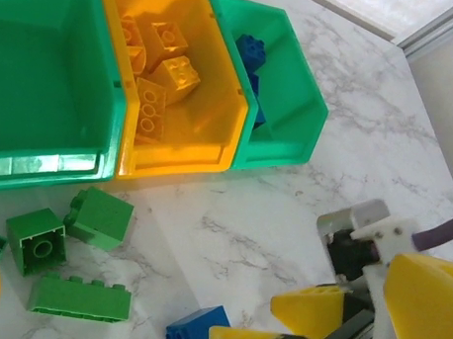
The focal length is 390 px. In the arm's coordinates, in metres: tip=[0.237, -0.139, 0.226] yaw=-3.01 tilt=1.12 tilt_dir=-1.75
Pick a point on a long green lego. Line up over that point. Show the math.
Long green lego: pixel (73, 298)
Where the gripper would land: (17, 330)
Error right in the image ~ 0.026 m
Error up in the image ~ 0.019 m
Image right, in the arm's axes = (cos(yaw), sin(yaw)) = (cos(-3.01), sin(-3.01)) = (-0.991, -0.131)
Image up, in the arm's axes = (-sin(yaw), cos(yaw)) = (0.131, -0.991)
Move = error right * image right + error up * image up = 0.026 * (-0.991, -0.131) + 0.019 * (0.131, -0.991) = (-0.023, -0.022) m
New position = tip + move = (0.237, -0.139) + (-0.023, -0.022) = (0.214, -0.161) m
Distance to move = sqrt((-0.023)**2 + (-0.022)**2) = 0.032 m
Lined up already (within 0.02 m)? 0.032 >= 0.02, so no
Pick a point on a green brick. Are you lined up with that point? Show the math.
Green brick: pixel (36, 232)
Where the gripper would land: (17, 330)
Error right in the image ~ -0.006 m (as if seen from straight overhead; perspective puts the point's pixel right of the landing spot)
Error up in the image ~ 0.058 m
Image right, in the arm's axes = (cos(yaw), sin(yaw)) = (cos(-3.01), sin(-3.01)) = (-0.991, -0.131)
Image up, in the arm's axes = (-sin(yaw), cos(yaw)) = (0.131, -0.991)
Move = error right * image right + error up * image up = -0.006 * (-0.991, -0.131) + 0.058 * (0.131, -0.991) = (0.014, -0.057) m
New position = tip + move = (0.237, -0.139) + (0.014, -0.057) = (0.251, -0.196) m
Distance to move = sqrt(0.014**2 + (-0.057)**2) = 0.059 m
Lined up (within 0.02 m)? 0.059 >= 0.02, so no
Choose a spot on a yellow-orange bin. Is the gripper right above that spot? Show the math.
Yellow-orange bin: pixel (203, 124)
Where the gripper would land: (17, 330)
Error right in the image ~ 0.129 m
Error up in the image ~ 0.196 m
Image right, in the arm's axes = (cos(yaw), sin(yaw)) = (cos(-3.01), sin(-3.01)) = (-0.991, -0.131)
Image up, in the arm's axes = (-sin(yaw), cos(yaw)) = (0.131, -0.991)
Move = error right * image right + error up * image up = 0.129 * (-0.991, -0.131) + 0.196 * (0.131, -0.991) = (-0.102, -0.211) m
New position = tip + move = (0.237, -0.139) + (-0.102, -0.211) = (0.135, -0.350) m
Distance to move = sqrt((-0.102)**2 + (-0.211)**2) = 0.234 m
Lined up (within 0.02 m)? 0.234 >= 0.02, so no
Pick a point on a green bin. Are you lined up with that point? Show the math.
Green bin: pixel (27, 96)
Where the gripper would land: (17, 330)
Error right in the image ~ -0.033 m (as if seen from straight overhead; perspective puts the point's pixel right of the landing spot)
Error up in the image ~ 0.179 m
Image right, in the arm's axes = (cos(yaw), sin(yaw)) = (cos(-3.01), sin(-3.01)) = (-0.991, -0.131)
Image up, in the arm's axes = (-sin(yaw), cos(yaw)) = (0.131, -0.991)
Move = error right * image right + error up * image up = -0.033 * (-0.991, -0.131) + 0.179 * (0.131, -0.991) = (0.056, -0.173) m
New position = tip + move = (0.237, -0.139) + (0.056, -0.173) = (0.293, -0.312) m
Distance to move = sqrt(0.056**2 + (-0.173)**2) = 0.182 m
Lined up (within 0.02 m)? 0.182 >= 0.02, so no
